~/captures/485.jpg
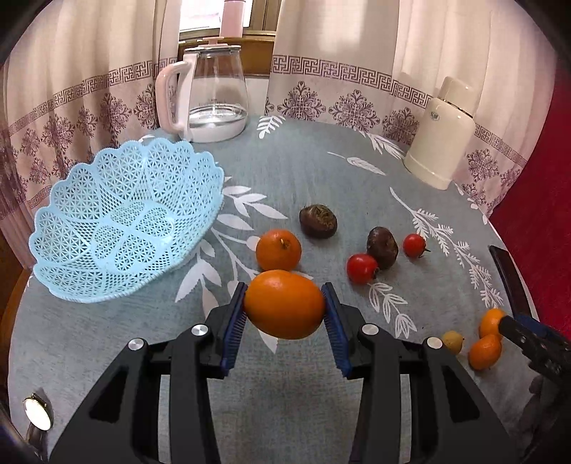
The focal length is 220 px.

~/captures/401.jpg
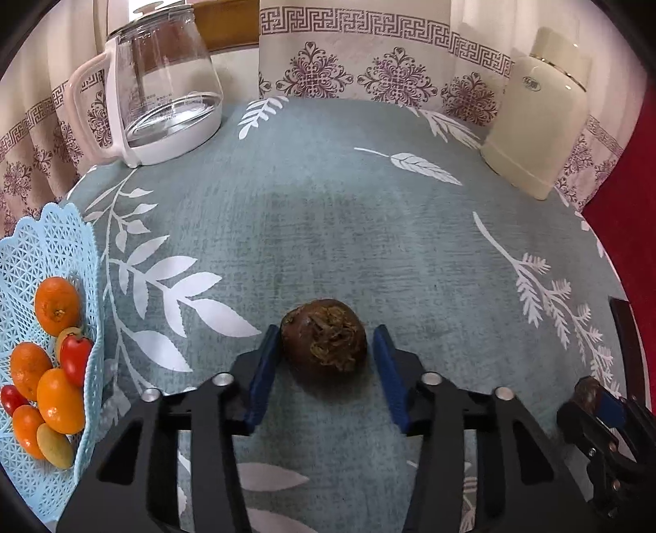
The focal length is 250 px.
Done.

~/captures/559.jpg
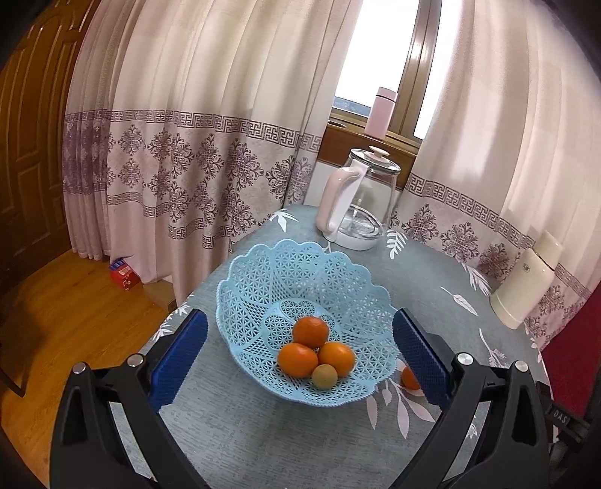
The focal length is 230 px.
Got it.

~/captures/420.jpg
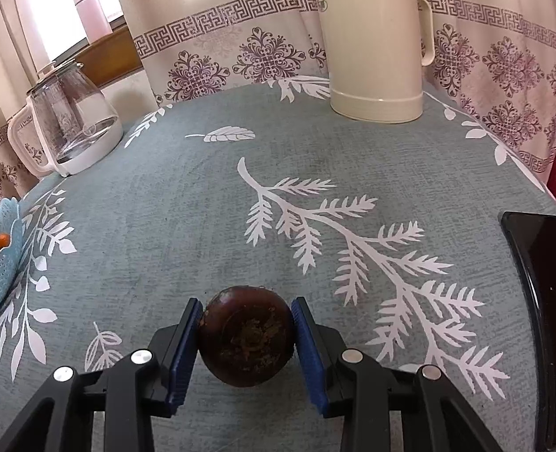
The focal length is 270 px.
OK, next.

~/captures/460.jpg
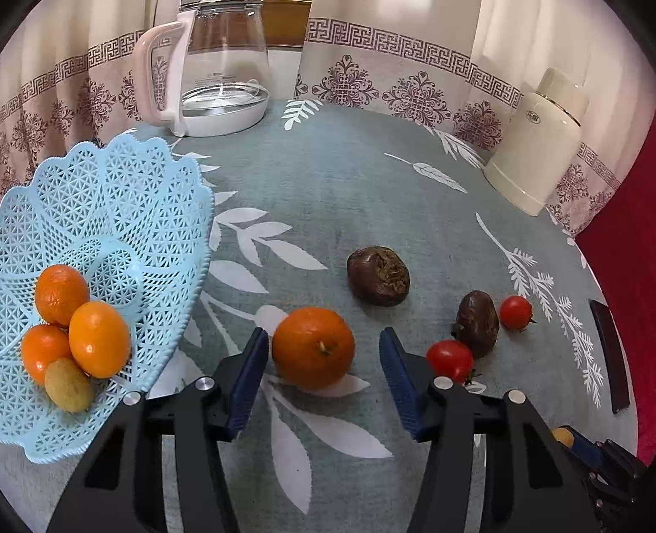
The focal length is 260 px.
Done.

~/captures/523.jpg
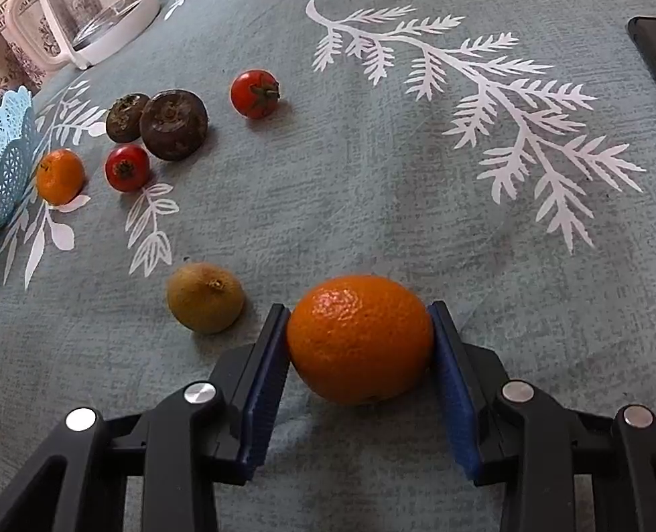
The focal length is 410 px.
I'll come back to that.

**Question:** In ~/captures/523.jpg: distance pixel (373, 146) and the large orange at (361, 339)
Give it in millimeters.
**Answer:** about 104 mm

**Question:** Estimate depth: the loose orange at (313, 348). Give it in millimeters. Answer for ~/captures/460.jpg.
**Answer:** about 107 mm

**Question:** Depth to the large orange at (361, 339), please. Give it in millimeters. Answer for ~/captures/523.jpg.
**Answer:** about 99 mm

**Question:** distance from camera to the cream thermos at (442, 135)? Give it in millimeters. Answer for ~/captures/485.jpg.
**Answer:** about 320 mm

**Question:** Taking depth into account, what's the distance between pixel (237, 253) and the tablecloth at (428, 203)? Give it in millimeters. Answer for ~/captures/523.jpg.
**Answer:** about 81 mm

